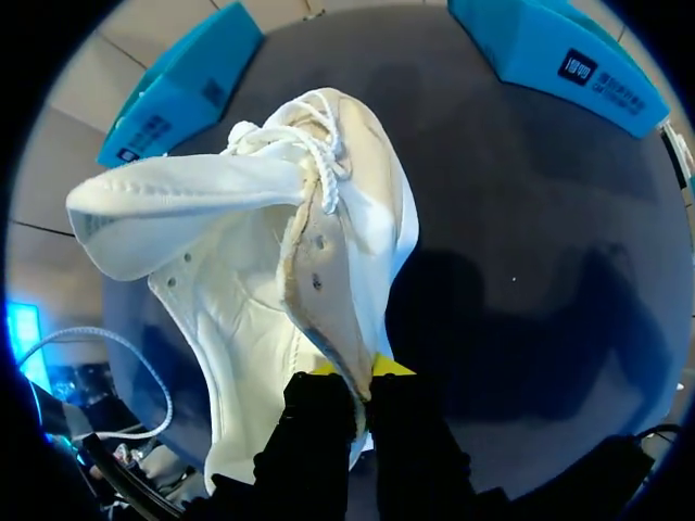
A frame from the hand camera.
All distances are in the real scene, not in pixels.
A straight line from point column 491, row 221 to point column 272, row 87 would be 0.340m long.
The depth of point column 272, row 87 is 0.240m.
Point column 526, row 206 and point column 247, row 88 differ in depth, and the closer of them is point column 526, row 206.
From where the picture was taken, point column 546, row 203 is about 0.163m away.
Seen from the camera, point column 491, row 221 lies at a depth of 0.174m.
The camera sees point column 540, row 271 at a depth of 0.161m.
